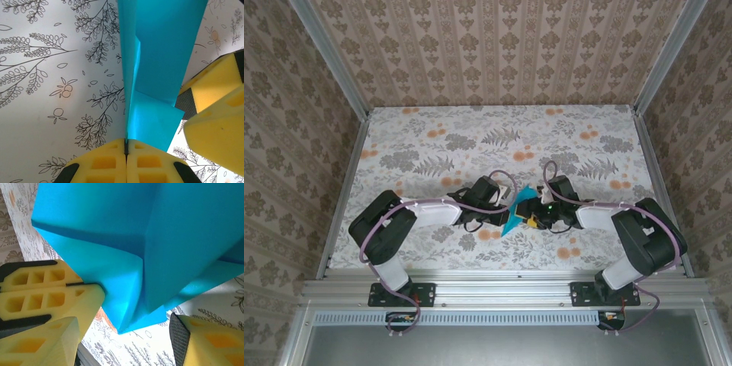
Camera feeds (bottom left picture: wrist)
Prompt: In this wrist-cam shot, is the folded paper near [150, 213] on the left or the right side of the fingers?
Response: right

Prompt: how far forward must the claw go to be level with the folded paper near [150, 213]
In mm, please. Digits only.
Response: 12

